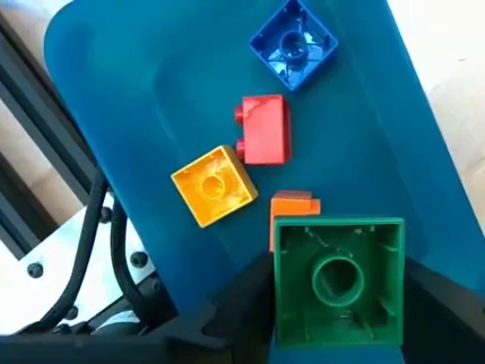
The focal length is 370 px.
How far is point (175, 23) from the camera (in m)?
0.182
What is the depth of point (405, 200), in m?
0.207
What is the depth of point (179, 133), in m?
0.208
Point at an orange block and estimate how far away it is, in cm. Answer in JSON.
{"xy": [214, 184], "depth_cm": 18.9}
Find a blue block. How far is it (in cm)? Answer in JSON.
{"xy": [294, 43], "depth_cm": 18.0}
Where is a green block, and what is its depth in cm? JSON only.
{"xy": [337, 253], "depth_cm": 9.3}
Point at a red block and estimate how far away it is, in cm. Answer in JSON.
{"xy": [261, 113], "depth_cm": 17.1}
